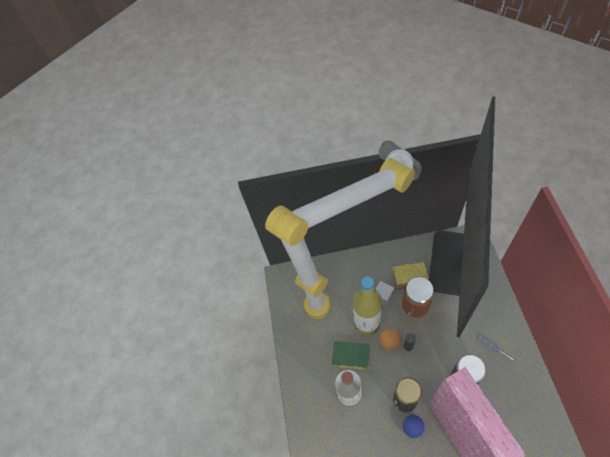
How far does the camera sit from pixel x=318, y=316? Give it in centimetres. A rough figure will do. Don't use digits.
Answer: One hundred thirty-eight centimetres.
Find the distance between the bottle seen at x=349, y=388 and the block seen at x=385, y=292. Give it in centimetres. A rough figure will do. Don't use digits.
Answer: Thirty-four centimetres.
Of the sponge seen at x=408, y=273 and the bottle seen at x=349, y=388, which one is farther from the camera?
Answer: The sponge.
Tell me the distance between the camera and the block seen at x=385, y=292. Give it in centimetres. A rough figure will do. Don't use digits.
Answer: One hundred thirty-six centimetres.
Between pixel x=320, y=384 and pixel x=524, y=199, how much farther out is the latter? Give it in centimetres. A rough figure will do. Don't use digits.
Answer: Ninety-six centimetres.
